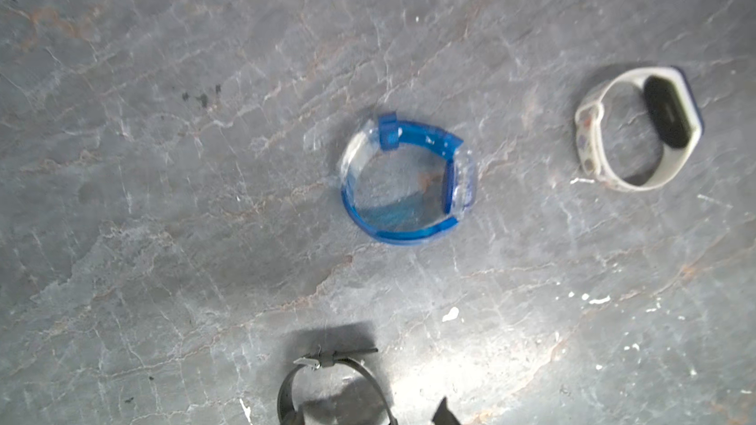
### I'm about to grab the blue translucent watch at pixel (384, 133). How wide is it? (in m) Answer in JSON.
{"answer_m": 0.077}

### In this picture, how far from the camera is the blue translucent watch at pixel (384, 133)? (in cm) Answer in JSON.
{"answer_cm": 17.1}

